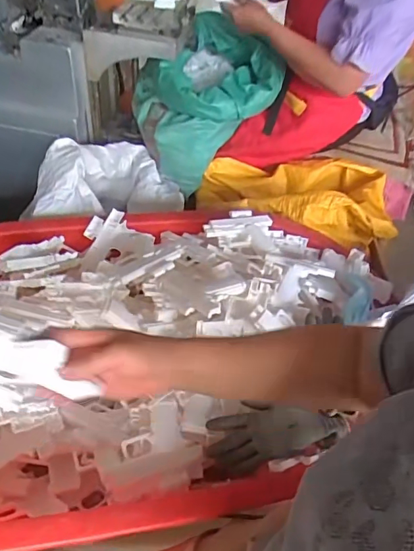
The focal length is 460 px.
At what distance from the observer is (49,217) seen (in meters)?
0.966

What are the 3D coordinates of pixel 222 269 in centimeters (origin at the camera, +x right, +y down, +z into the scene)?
(3.0, -1.0, 87.1)

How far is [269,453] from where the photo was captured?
0.648m

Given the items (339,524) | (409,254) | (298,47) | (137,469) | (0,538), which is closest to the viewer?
(339,524)

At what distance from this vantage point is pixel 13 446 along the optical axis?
27.30 inches

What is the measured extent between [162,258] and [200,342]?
40.3 centimetres

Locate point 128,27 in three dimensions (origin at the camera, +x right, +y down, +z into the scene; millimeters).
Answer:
(-168, -530, 995)

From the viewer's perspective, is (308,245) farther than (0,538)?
Yes

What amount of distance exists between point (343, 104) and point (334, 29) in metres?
0.163

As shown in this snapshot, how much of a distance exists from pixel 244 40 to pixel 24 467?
107.6cm

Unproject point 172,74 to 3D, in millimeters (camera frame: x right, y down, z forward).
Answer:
(-79, -465, 1074)

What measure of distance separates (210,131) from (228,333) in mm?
546

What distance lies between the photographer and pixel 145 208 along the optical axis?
1.106 metres

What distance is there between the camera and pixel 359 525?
10.32 inches

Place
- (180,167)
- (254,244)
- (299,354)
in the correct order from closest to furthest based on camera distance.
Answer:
(299,354) < (254,244) < (180,167)

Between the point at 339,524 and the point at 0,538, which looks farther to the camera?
the point at 0,538

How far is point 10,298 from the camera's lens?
0.778 metres

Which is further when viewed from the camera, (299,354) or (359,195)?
(359,195)

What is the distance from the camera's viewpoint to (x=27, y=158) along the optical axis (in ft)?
4.092

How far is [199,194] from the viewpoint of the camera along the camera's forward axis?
1190mm

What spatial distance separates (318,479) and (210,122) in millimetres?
913

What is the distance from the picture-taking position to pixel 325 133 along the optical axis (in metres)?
1.146
